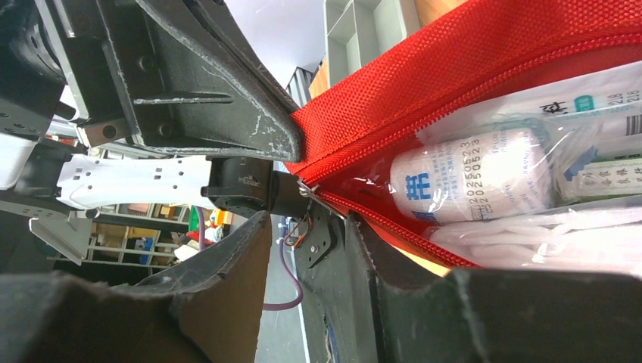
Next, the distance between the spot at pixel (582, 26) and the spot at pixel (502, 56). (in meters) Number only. 0.023
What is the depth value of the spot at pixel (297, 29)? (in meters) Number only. 0.604
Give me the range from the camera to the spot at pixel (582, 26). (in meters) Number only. 0.099
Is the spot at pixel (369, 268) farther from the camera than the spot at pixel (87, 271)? no
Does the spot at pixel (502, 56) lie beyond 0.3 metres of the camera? no
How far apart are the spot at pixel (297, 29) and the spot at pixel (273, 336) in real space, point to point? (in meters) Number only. 0.537
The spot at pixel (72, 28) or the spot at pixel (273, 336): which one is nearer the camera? spot at pixel (72, 28)
